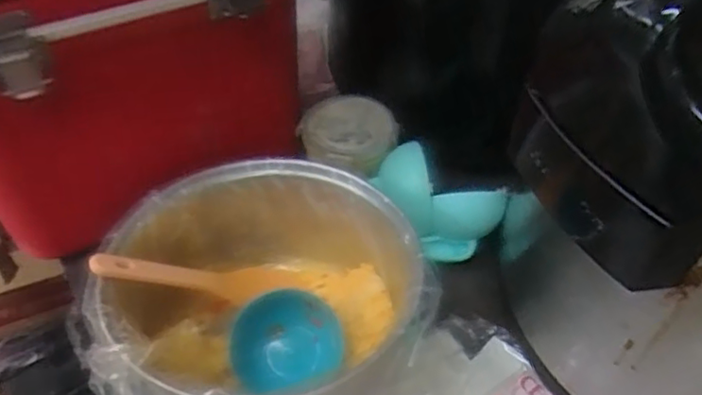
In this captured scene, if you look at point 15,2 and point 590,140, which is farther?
point 15,2

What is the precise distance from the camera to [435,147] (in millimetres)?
713

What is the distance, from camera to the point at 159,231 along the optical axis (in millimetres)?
528

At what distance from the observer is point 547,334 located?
542mm

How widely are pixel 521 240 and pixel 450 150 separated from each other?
180 millimetres

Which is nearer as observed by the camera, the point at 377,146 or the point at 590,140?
the point at 590,140

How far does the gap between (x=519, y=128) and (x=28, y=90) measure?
14.78 inches

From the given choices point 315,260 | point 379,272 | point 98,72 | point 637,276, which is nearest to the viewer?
point 637,276

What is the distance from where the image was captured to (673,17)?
251mm

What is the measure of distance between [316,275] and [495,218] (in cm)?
18.6

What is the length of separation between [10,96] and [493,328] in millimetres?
461

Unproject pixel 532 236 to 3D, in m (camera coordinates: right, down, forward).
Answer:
(0.165, 0.036, 0.548)

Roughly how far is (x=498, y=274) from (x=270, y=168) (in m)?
0.252

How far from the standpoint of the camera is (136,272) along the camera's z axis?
1.532 ft

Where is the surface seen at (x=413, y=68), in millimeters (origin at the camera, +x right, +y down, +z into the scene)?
(72, -149, 703)

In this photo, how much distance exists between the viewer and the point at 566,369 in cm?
51.8

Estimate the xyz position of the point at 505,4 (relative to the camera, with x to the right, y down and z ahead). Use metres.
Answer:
(0.154, -0.192, 0.599)

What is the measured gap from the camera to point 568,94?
298 mm

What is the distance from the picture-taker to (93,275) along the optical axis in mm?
441

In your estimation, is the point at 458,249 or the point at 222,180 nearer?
the point at 222,180

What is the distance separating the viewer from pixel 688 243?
31.3 cm

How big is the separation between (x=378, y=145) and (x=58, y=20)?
0.315 metres

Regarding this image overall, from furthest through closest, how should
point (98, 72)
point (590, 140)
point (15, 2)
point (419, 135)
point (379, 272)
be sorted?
point (419, 135) > point (379, 272) > point (98, 72) > point (15, 2) > point (590, 140)
